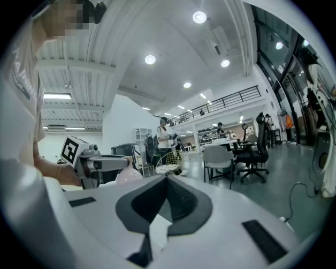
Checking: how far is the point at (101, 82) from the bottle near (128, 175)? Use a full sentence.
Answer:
The point at (101, 82) and the bottle near (128, 175) sit about 255cm from each other.
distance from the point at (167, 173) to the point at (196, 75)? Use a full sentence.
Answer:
The estimated distance from the point at (196, 75) to the point at (167, 173) is 631cm.
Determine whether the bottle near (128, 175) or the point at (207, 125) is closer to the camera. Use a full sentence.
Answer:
Between the bottle near (128, 175) and the point at (207, 125), the one that comes first in depth is the bottle near (128, 175).
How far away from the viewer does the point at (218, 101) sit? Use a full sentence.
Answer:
The camera sees the point at (218, 101) at a depth of 510cm.
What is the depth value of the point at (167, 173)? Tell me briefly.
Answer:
The point at (167, 173) appears at a camera distance of 108cm.
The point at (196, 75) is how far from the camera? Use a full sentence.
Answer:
The camera sees the point at (196, 75) at a depth of 477cm.
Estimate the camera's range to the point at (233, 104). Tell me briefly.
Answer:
The point at (233, 104) sits 407cm from the camera.
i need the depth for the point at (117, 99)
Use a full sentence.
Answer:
The range from the camera to the point at (117, 99) is 297cm.
